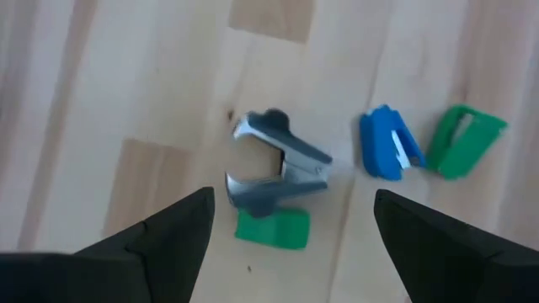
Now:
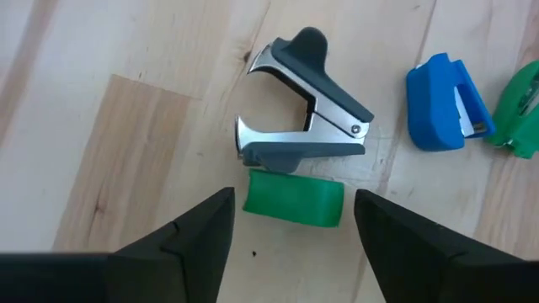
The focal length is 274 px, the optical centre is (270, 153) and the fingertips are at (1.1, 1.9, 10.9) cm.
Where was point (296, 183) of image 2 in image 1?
[273, 219]
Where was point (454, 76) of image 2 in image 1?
[393, 123]
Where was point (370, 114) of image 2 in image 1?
[329, 158]
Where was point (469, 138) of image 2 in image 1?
[410, 166]
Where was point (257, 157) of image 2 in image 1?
[243, 204]
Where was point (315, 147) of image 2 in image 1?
[287, 189]
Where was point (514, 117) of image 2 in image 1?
[442, 149]
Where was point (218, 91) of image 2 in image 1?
[210, 143]
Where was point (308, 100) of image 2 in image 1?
[280, 151]
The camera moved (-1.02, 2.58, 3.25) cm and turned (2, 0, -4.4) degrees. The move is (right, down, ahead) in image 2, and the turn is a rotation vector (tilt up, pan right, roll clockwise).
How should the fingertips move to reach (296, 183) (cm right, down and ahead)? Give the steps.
Match in image 1: (273, 219)
Lens distortion: small
Without the rotation = (273, 219) rotated by (-2, 0, 4.4) degrees = (268, 229)
Parallax in y = 229 - 183 = 46 px
Pixels from centre = 229 - 153 = 76 px
Depth = (focal length * move down - pixels from centre * move ahead) / parallax = (274 * 2.58 - 76 * 3.25) / 46 = (706.92 - 247) / 46 = 459.92 / 46 = 10.0 cm
Right of the camera = (x - centre x) * depth / focal length = (296 - 270) * 10.0 / 274 = 0.9 cm
Down from the camera = (y - centre y) * depth / focal length = (183 - 153) * 10.0 / 274 = 1.1 cm
From the fingertips = (right, down, depth) - fingertips = (0.9, 1.1, 10.0) - (1.1, 1.9, 10.9) = (-0.2, -0.8, -0.9) cm
Between the fingers? maybe
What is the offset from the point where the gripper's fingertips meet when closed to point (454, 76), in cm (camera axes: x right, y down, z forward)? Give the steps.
Match in image 1: (393, 123)
Lens distortion: small
Without the rotation = (393, 123) rotated by (-2, 0, 4.4) degrees = (394, 142)
Parallax in y = 142 - 76 = 66 px
Pixels from centre = 142 - 153 = -11 px
Depth = (focal length * move down - pixels from centre * move ahead) / parallax = (274 * 2.58 - (-11) * 3.25) / 66 = (706.92 - (-35.75)) / 66 = 742.67 / 66 = 11.3 cm
Right of the camera = (x - centre x) * depth / focal length = (454 - 270) * 11.3 / 274 = 7.6 cm
Down from the camera = (y - centre y) * depth / focal length = (76 - 153) * 11.3 / 274 = -3.2 cm
From the fingertips = (right, down, depth) - fingertips = (7.6, -3.2, 11.3) - (1.1, 1.9, 10.9) = (6.5, -5.1, 0.4) cm
Between the fingers? no
